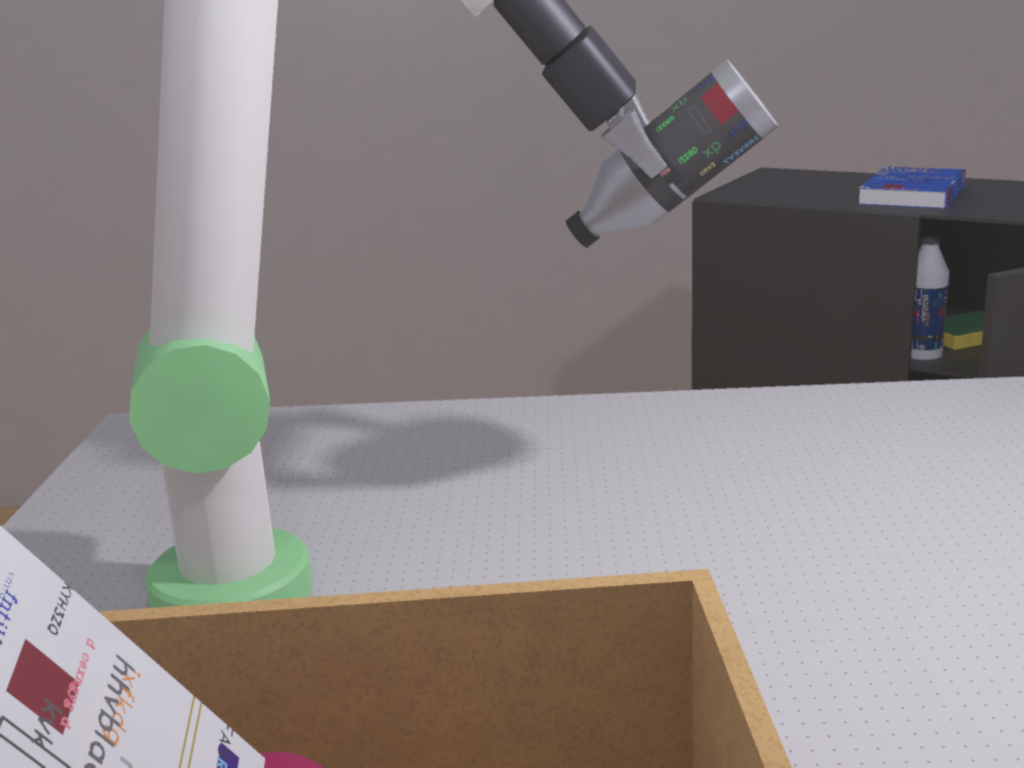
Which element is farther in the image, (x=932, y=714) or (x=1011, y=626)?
(x=1011, y=626)

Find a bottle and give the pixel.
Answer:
[685, 150]

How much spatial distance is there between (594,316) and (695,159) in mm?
2434

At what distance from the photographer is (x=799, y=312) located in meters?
1.831

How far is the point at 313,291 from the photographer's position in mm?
3150

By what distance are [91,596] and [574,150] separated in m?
2.388

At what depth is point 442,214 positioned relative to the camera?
3.156 m

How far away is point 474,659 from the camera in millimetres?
655

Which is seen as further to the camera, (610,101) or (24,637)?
(610,101)

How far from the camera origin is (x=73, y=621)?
0.485 metres

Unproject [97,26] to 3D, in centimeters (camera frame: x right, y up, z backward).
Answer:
(-101.4, 87.4, -281.8)

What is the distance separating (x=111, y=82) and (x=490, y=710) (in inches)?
101.79

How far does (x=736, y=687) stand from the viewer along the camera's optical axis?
55.0 cm

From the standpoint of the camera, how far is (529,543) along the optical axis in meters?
1.050

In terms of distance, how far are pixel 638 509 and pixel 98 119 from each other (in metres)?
2.268

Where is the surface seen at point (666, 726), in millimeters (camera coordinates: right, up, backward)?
(91, -201, -678)

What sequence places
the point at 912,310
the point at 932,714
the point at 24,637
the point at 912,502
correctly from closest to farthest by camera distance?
the point at 24,637, the point at 932,714, the point at 912,502, the point at 912,310

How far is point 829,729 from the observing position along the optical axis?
781 millimetres
